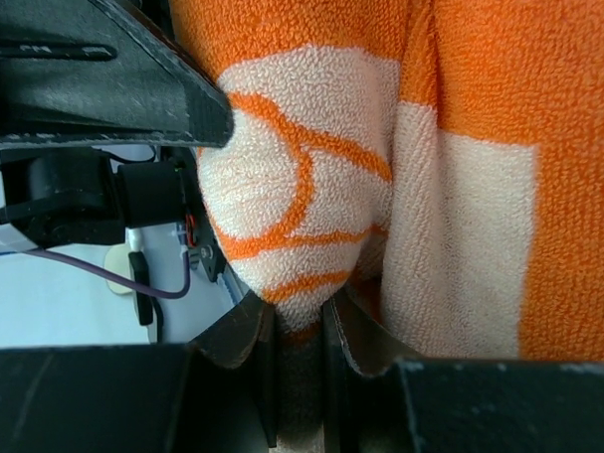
Operator: How far apart, point to point, are the spot at (421, 165) and the spot at (279, 419)?
Options: 3.1 in | 4.4 in
Robot: 3.1 in
Operator: Which is farther away in this picture, the spot at (503, 401) or the spot at (236, 15)?
Options: the spot at (236, 15) | the spot at (503, 401)
Robot: the spot at (236, 15)
Operator: Looking at this photo, what's the depth of the spot at (421, 165)?
Options: 4.3 in | 0.5 in | 2.1 in | 1.0 in
Robot: 4.3 in
Operator: Is the spot at (121, 394) or the spot at (279, 419) the nearer one?
Options: the spot at (279, 419) | the spot at (121, 394)
Robot: the spot at (121, 394)
